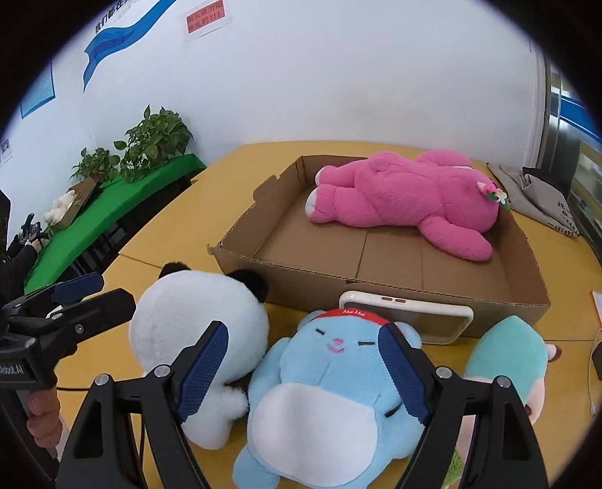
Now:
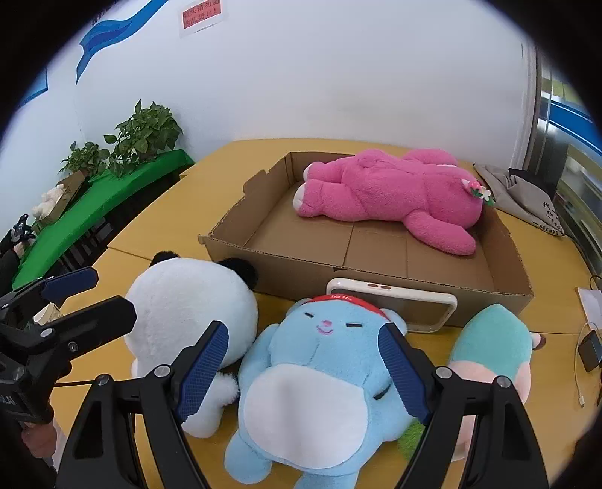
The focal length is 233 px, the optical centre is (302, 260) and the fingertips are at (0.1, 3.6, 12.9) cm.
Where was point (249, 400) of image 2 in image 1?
[257, 415]
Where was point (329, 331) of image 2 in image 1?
[340, 350]
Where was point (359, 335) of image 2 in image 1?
[371, 354]
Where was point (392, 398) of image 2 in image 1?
[403, 417]
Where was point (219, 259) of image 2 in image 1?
[229, 271]
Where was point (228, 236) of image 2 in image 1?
[237, 247]
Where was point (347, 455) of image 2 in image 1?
[356, 474]
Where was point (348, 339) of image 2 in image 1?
[360, 358]
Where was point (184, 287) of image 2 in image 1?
[193, 301]
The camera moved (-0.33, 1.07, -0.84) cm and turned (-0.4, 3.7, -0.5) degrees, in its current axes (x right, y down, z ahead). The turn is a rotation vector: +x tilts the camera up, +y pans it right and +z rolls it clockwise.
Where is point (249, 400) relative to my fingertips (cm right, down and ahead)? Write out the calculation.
Match in image 1: (257, 415)
Lens distortion: too large to triangulate
Depth ≈ 15.4 cm
Right of the camera ≈ -4.2 cm
Down from the camera ≈ 11.0 cm
Offset = (right, down, depth) - fingertips = (-4.2, 11.0, 15.4) - (0.1, 3.6, 12.9) = (-4.3, 7.4, 2.5) cm
Between the fingers? no
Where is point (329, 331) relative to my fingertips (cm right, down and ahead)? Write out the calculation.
Match in image 1: (340, 350)
Lens distortion: too large to triangulate
Depth ≈ 17.0 cm
Right of the camera ≈ 2.0 cm
Down from the camera ≈ 5.4 cm
Offset = (right, down, depth) - fingertips = (2.0, 5.4, 17.0) - (0.1, 3.6, 12.9) = (1.9, 1.8, 4.1) cm
Between the fingers? no
